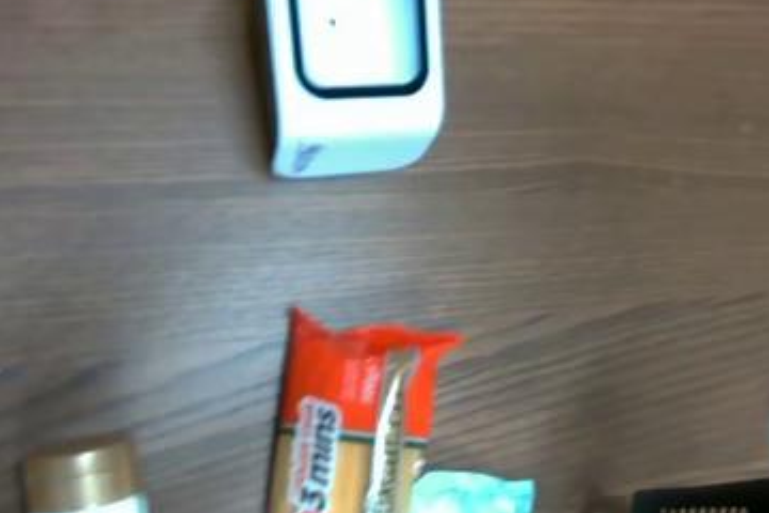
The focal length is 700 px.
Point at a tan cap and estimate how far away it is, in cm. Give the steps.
Location: (80, 473)
Edges: (74, 440), (87, 507)
Apparent span = √((87 − 74)² + (507 − 440)²) = 68 px
Real span ≈ 3.3 cm
Depth = focal length × real span / apparent span = 700 × 3.3 / 68 = 34.0 cm
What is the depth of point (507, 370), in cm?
44.1
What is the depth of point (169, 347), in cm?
36.9
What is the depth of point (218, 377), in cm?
37.7
